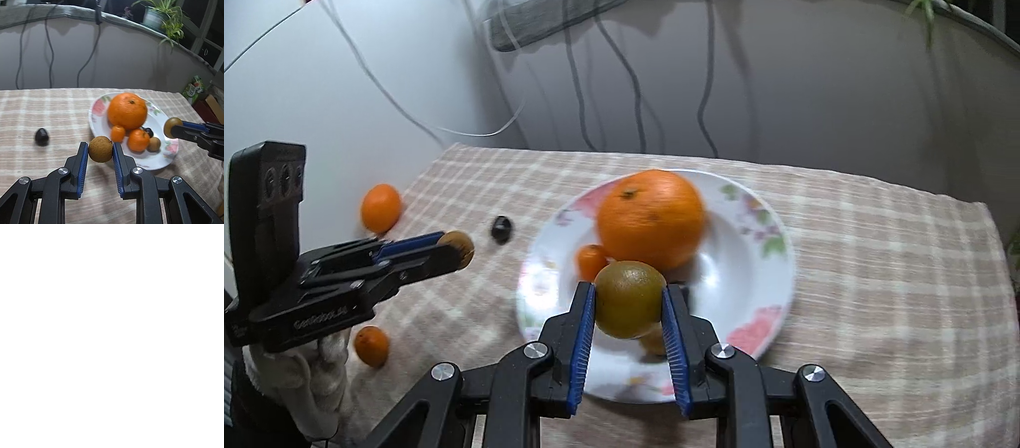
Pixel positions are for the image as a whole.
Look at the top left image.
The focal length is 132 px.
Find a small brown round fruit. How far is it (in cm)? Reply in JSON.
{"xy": [100, 149], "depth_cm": 12.0}
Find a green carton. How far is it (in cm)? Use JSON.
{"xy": [193, 90], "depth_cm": 70.8}
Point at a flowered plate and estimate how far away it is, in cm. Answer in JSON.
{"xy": [97, 118], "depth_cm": 21.9}
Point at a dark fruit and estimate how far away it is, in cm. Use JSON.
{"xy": [41, 137], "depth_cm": 17.4}
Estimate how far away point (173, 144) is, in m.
0.21
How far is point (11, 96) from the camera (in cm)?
22.9
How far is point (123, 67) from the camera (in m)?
0.53
